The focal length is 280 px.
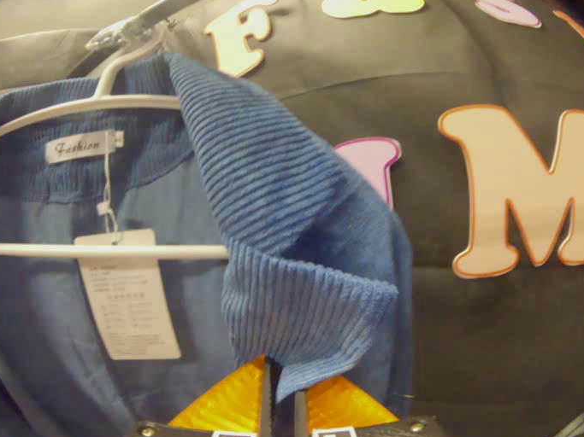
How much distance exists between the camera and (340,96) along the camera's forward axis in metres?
0.449

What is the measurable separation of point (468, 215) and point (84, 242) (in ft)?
1.510

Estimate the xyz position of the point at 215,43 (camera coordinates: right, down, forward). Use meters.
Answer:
(-0.202, -0.575, 0.608)

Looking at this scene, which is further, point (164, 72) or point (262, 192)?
point (164, 72)

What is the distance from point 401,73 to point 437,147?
0.163 meters

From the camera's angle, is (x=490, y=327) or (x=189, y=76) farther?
(x=490, y=327)

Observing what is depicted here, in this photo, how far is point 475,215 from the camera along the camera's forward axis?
1.172 ft

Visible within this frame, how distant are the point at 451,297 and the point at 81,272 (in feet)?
1.636

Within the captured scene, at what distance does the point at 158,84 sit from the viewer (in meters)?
0.126

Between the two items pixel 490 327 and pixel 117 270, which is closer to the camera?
pixel 117 270

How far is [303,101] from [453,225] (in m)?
0.368

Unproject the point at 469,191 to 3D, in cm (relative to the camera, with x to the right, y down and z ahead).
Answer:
(27.2, -5.4, 35.7)

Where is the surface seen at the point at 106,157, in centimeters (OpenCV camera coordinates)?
(-9.7, -4.0, 11.9)

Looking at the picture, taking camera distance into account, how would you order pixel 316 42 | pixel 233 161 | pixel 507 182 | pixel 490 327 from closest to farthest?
pixel 233 161 < pixel 507 182 < pixel 490 327 < pixel 316 42

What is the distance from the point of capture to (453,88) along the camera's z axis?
34.8 centimetres

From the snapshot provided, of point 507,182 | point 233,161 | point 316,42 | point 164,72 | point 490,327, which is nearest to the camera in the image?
point 233,161

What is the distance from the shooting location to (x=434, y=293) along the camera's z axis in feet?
1.356

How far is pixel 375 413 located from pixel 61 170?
0.198 m

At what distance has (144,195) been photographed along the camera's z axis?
131 millimetres

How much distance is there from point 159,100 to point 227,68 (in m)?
0.584

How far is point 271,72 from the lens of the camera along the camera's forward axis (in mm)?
522

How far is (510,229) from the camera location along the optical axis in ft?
1.088

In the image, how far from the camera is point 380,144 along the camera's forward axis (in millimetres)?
417
